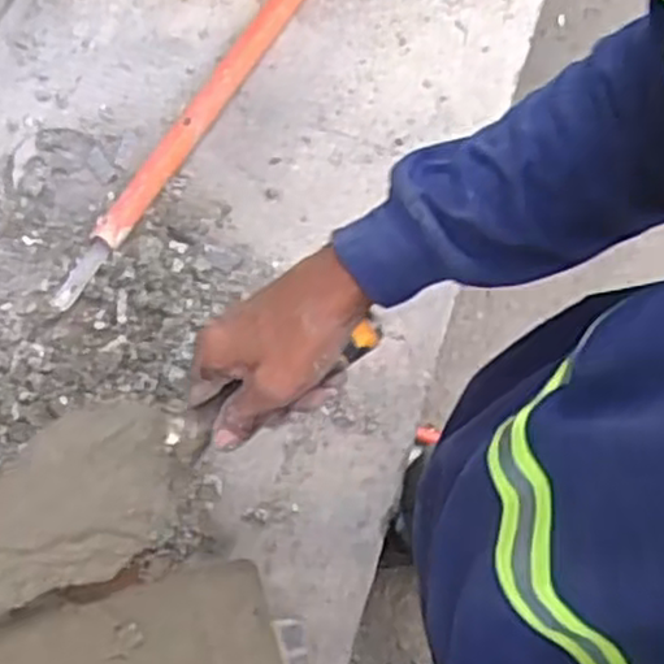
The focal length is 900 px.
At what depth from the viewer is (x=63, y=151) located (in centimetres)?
76.8

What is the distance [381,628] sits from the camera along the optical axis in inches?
53.32

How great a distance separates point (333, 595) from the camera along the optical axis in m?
0.696

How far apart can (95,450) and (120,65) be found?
38.4cm

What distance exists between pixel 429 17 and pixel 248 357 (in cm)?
46.6

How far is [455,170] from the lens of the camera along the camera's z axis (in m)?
0.475

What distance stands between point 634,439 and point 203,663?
30.6cm

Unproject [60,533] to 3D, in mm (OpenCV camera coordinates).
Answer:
(-175, 129, 572)

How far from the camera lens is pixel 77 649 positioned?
546 millimetres

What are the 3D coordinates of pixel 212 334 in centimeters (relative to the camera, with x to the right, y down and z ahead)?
(-6.9, 0.1, 51.2)

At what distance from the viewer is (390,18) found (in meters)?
0.825

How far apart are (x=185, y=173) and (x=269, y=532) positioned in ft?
1.023

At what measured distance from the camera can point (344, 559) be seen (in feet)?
2.317

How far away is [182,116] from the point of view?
76.7 cm

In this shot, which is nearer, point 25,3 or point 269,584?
point 269,584

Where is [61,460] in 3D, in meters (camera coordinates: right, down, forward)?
(-0.177, 0.083, 0.579)

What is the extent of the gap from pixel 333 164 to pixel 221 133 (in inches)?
4.07

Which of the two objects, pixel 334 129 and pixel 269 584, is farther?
pixel 334 129

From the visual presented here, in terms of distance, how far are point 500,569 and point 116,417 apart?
278 millimetres

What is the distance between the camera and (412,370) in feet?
2.470
